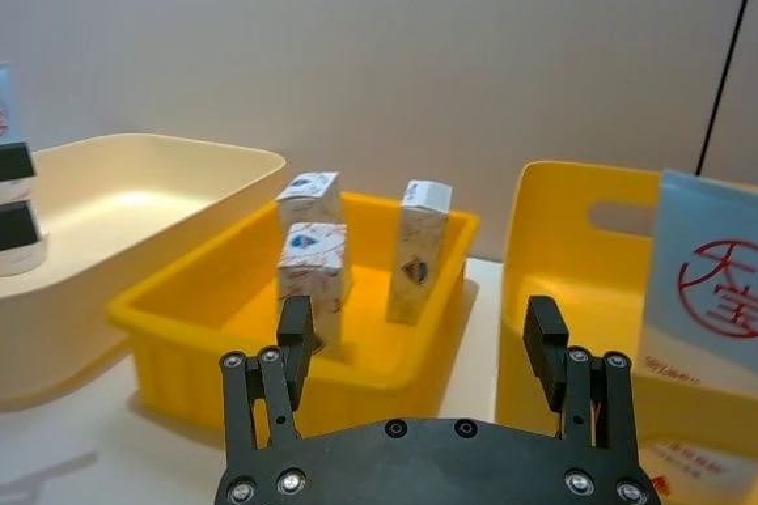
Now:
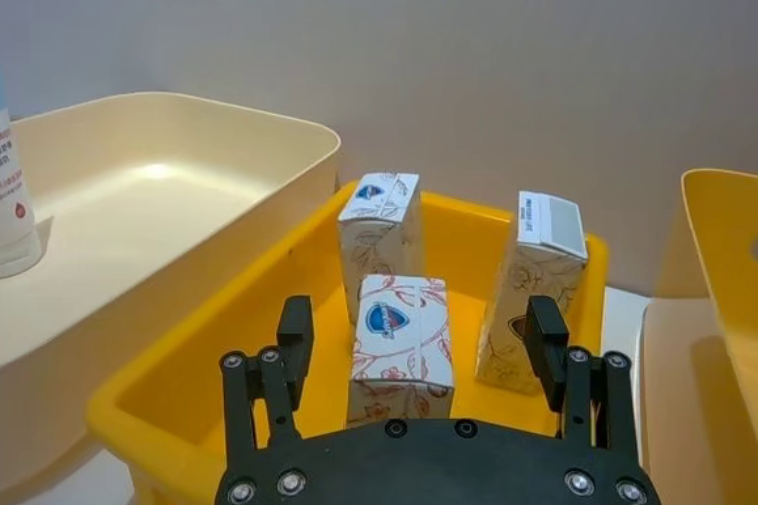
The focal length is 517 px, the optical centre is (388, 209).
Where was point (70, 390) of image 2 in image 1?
[87, 318]
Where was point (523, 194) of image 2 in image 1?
[411, 182]
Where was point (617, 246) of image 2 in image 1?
[501, 230]
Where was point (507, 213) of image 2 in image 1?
hidden
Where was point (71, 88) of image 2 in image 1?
[57, 135]
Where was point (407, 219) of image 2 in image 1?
[327, 197]
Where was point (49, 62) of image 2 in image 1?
[38, 114]
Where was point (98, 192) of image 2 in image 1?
[85, 216]
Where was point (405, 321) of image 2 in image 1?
[316, 242]
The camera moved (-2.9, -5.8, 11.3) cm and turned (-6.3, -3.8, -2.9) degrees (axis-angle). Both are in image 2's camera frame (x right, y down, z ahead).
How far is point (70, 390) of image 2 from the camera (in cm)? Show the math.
Same point in image 1: (87, 318)
Lens distortion: small
Without the rotation = (87, 318) rotated by (6.3, 3.8, 2.9) degrees = (132, 243)
Disparity in y = 243 − 390 = -147 px
Pixels from centre = 243 − 209 = 34 px
Depth = (focal length × move down − pixels from centre × move ahead) / disparity = (517 × (-5.8) − 34 × 11.3) / (-147) = (-2998.6 − 384.2) / (-147) = -3382.8 / (-147) = 23.0 cm
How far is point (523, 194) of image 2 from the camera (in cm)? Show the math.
Same point in image 1: (411, 182)
Lens distortion: small
Without the rotation = (411, 182) rotated by (6.3, 3.8, 2.9) degrees = (449, 126)
Disparity in x = 449 − 523 = -74 px
Pixels from centre = 449 − 388 = 61 px
Depth = (focal length × move right − pixels from centre × move ahead) / disparity = (517 × (-2.9) − 61 × 11.3) / (-74) = (-1499.3 − 689.3) / (-74) = -2188.6 / (-74) = 29.6 cm
